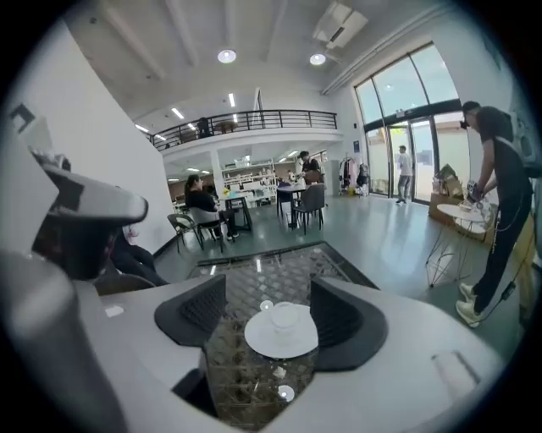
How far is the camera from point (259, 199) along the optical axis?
14.373 ft

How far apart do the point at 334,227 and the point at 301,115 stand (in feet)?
14.457

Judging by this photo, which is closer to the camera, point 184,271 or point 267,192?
point 184,271

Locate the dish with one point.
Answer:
[258,337]

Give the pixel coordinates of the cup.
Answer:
[284, 318]

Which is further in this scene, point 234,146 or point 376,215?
point 234,146

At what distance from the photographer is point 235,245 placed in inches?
77.96

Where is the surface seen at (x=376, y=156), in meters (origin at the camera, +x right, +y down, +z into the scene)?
(3.752, -2.072, 3.451)

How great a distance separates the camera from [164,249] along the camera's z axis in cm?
204.0

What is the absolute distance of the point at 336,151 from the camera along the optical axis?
4876mm

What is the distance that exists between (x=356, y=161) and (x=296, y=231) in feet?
13.339

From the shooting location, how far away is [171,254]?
6.077ft

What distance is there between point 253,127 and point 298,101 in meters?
2.104

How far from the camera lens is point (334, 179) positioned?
4914 mm

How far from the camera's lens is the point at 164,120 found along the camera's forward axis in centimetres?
427.3

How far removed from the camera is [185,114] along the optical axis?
4.506 m

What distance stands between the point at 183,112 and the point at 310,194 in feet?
22.921

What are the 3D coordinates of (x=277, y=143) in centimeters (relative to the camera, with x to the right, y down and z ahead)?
(30.9, -276.0, 445.3)

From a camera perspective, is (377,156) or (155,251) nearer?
(155,251)
